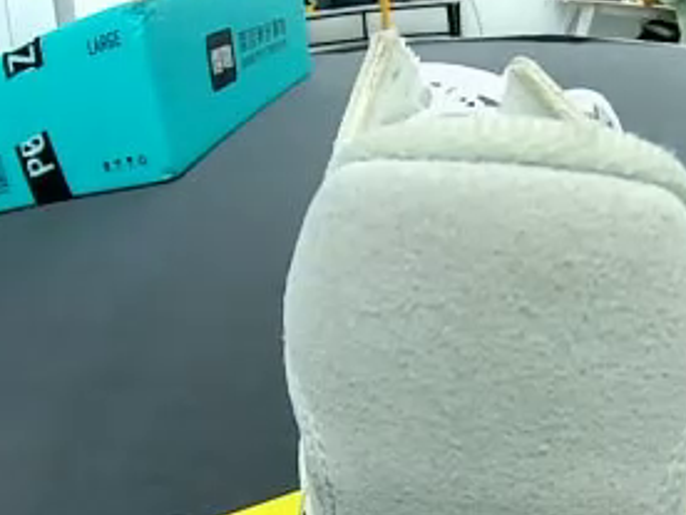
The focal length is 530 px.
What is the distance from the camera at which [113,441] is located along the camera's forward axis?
7.43 inches

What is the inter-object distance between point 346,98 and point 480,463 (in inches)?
21.99

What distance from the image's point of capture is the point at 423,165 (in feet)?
0.202

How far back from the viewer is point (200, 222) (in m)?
0.348

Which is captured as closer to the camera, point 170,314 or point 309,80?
point 170,314

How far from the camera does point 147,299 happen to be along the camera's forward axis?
276 mm

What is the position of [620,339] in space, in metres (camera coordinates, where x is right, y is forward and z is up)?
(0.031, 0.053, -0.009)

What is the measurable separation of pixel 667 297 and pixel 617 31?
3.007 metres

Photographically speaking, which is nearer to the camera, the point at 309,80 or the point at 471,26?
the point at 309,80

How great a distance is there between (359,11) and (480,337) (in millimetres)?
2805

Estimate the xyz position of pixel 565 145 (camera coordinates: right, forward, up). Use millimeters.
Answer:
(26, 58, 14)

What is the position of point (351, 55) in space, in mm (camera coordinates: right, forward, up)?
(-1, 855, 341)

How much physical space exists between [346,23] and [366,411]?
3386 mm

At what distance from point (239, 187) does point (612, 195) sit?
1.159ft

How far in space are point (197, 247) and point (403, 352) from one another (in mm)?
274

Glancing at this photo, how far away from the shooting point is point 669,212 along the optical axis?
0.053 meters

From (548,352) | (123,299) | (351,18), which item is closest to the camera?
(548,352)

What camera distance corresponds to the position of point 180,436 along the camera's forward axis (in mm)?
186

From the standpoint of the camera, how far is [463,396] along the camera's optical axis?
2.30 inches

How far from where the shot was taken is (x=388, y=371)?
6.1cm

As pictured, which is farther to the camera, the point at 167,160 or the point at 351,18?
the point at 351,18

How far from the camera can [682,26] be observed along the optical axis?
1839 millimetres

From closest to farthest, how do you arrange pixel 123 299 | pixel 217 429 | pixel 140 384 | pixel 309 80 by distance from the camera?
pixel 217 429, pixel 140 384, pixel 123 299, pixel 309 80
